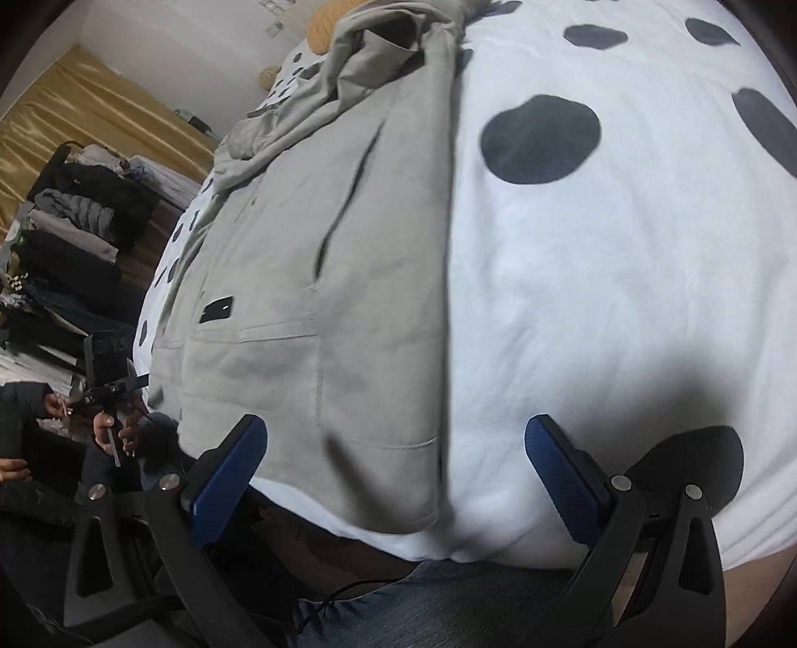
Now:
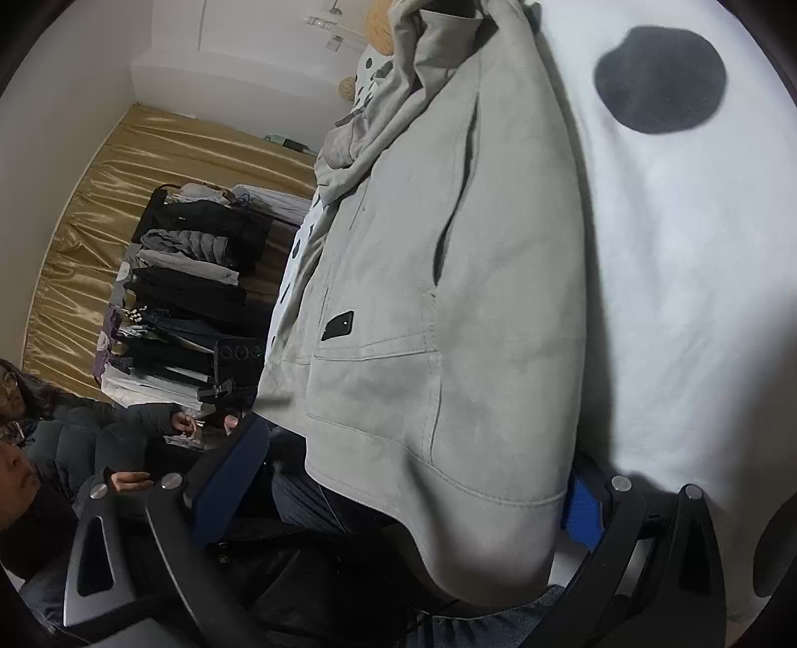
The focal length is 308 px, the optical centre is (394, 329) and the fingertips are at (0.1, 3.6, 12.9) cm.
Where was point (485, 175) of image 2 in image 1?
[371, 196]
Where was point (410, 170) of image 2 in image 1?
[304, 177]
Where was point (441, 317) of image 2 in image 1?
[322, 308]
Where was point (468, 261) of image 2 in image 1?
[349, 267]
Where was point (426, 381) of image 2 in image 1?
[304, 360]
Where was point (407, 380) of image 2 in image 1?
[286, 360]
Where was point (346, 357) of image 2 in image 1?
[224, 339]
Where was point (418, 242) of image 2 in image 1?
[303, 242]
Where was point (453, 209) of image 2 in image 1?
[336, 218]
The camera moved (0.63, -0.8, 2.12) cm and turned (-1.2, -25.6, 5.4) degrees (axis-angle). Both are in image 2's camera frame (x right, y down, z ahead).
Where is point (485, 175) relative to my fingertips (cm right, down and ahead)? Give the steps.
Same point in image 1: (371, 196)
Lens distortion: too large to triangulate
Depth by eye ≈ 11.3 cm
Right of the camera ≈ 3.8 cm
Down from the camera ≈ -6.4 cm
From the fingertips = (right, down, depth) - fingertips = (3.8, -6.4, 11.3) - (0.1, 3.6, 12.9) = (3.7, -10.0, -1.6) cm
Between the fingers? no
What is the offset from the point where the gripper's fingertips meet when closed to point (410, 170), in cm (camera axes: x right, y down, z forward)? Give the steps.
Same point in image 1: (304, 177)
Lens distortion: too large to triangulate
Depth by eye ≈ 20.3 cm
Right of the camera ≈ 1.1 cm
Down from the camera ≈ -11.5 cm
From the fingertips = (right, down, depth) - fingertips = (1.1, -11.5, 20.3) - (0.1, 3.6, 12.9) = (1.0, -15.1, 7.4) cm
Between the fingers? no
